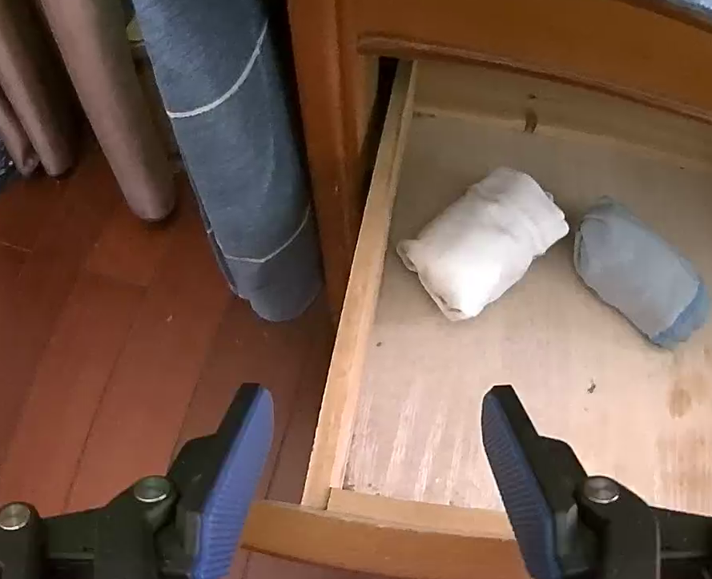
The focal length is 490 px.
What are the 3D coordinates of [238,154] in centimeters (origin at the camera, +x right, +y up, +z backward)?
(-5.1, 5.7, -20.2)

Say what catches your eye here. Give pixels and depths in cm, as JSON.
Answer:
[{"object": "white roll", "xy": [484, 254], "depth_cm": 24.5}, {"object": "open drawer", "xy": [352, 318], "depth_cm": 20.8}, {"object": "blue roll", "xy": [641, 274], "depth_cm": 24.1}]

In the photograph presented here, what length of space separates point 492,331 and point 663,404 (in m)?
0.117

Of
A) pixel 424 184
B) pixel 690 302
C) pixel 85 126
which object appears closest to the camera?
pixel 690 302

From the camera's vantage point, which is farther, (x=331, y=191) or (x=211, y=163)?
(x=331, y=191)

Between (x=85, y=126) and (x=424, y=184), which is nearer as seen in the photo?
(x=424, y=184)

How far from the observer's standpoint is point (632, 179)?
0.317 metres

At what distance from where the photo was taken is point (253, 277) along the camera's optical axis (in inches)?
12.04

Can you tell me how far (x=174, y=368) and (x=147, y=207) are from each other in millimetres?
201

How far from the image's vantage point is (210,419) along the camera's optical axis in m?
0.505

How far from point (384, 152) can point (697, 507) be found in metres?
0.275

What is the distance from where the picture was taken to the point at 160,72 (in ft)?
0.480

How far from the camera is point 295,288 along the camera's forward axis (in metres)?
0.346

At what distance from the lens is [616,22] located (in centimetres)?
14.6

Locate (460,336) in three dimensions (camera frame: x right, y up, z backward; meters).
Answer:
(0.058, -0.027, -0.270)

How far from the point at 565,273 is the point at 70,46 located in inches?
18.03

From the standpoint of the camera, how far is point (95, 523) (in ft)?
0.233

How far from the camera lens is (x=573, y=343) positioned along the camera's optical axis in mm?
266
